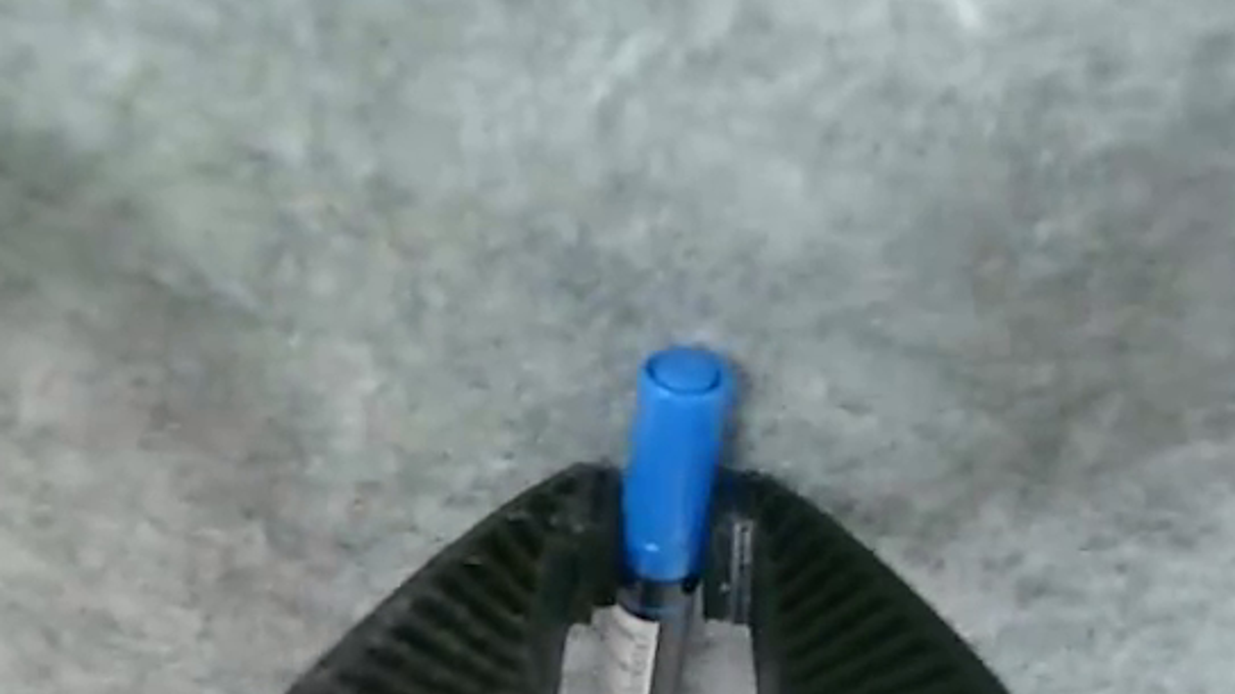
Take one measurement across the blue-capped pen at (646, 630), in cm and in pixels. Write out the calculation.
Real span ≈ 1.1 cm
Edges: (600, 624), (688, 637)
Span in pixels = √((688 - 600)² + (637 - 624)²) = 89 px
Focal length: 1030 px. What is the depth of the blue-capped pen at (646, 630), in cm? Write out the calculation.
Distance from the camera = focal length × real span / span in pixels = 1030 × 1.1 / 89 = 12.7 cm
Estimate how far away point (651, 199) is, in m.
0.106
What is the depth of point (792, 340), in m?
0.114
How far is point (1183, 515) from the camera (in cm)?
12.4
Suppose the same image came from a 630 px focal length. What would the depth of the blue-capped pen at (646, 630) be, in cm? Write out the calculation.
Distance from the camera = focal length × real span / span in pixels = 630 × 1.1 / 89 = 7.8 cm
